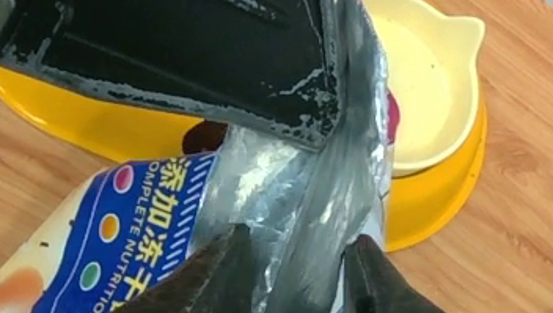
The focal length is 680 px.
Verify: the surface at (209, 257) has smaller depth from the camera than the surface at (362, 110). Reply YES or NO.
Answer:
YES.
Find the difference in distance from the camera, the surface at (505, 244) versus the surface at (263, 225). Give it in cm. Just the number.
Answer:
33.3
I want to know how far the surface at (500, 202) is from the camera. Give it in cm. Just the number.
Answer:
49.7
Please report the distance between the lens and the surface at (329, 153). Give it in cm. Just the number.
Answer:
15.2
Could you work out the distance between the surface at (263, 225) and the surface at (362, 110)? Give it in cm. Just the number.
Answer:
3.5
Say the depth of the surface at (429, 222). Give it in cm. Just the number.
Answer:
46.6
